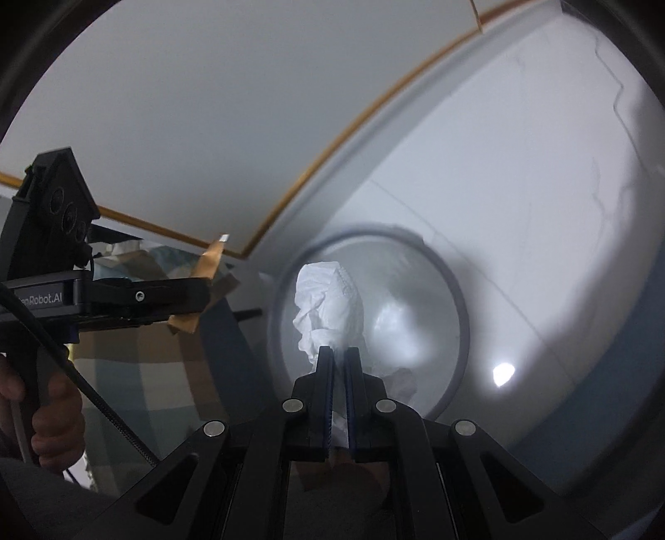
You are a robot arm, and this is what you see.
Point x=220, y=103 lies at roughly 9 inches from the camera.
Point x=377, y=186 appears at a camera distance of 19 inches.
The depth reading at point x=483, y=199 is 14 inches.
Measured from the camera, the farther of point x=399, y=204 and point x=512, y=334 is point x=399, y=204.
